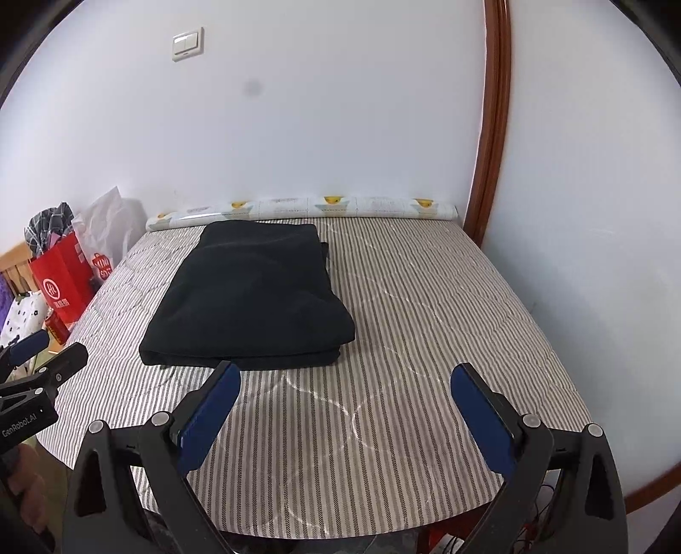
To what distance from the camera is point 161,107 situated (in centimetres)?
43.4

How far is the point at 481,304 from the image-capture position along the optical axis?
401mm

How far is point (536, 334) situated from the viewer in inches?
13.62

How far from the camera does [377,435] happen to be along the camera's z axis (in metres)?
0.24

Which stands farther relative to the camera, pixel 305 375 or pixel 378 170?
pixel 378 170

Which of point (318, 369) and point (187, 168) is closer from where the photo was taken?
point (318, 369)

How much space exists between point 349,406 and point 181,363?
0.21 meters

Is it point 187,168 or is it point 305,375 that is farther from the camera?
point 187,168

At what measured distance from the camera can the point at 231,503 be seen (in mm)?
168

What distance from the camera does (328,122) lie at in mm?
538

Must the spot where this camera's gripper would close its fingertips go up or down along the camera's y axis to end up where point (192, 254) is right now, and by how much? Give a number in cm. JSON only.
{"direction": "up", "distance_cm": 10.3}

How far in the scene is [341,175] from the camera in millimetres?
619

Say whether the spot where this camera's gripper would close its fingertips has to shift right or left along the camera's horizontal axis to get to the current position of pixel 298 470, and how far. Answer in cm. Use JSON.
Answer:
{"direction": "left", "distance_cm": 4.6}

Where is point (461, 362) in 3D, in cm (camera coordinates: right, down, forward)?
(15.0, 9.1, 30.9)

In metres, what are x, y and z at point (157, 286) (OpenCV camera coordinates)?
(-0.362, -0.011, 0.416)

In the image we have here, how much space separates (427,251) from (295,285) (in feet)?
1.05

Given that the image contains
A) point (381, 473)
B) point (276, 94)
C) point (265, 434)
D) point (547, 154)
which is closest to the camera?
point (381, 473)

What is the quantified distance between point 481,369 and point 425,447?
132 millimetres

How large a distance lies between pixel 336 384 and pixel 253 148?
0.58 m

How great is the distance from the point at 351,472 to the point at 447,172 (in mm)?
704

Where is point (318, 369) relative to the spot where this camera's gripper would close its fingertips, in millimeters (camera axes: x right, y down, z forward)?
(-33, 55, 171)

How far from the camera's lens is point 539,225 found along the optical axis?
476 mm

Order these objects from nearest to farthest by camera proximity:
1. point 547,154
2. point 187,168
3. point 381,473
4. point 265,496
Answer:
point 265,496
point 381,473
point 547,154
point 187,168

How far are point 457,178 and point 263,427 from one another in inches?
28.57

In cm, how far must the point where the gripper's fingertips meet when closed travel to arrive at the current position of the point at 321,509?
16.3

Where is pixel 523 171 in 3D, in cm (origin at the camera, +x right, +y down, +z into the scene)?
(44.1, -29.5, 49.0)

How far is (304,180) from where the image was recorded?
2.024ft
